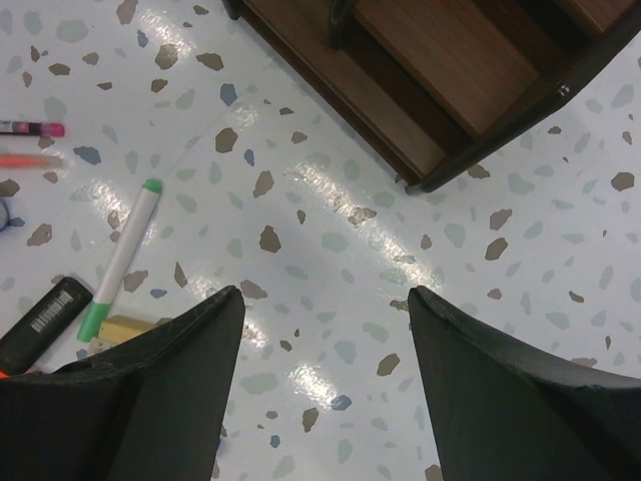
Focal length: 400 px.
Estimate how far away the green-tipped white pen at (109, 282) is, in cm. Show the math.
Physical size ~ 12.3 cm
Edge pixels: (84, 341), (156, 180)
Size in pixels = sqrt((156 - 84)**2 + (341 - 180)**2) = 176 px
Depth = focal length * physical size / size in pixels = 400 * 12.3 / 176 = 28.0 cm
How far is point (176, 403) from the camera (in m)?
0.085
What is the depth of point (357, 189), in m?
0.288
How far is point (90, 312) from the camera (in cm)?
27.2
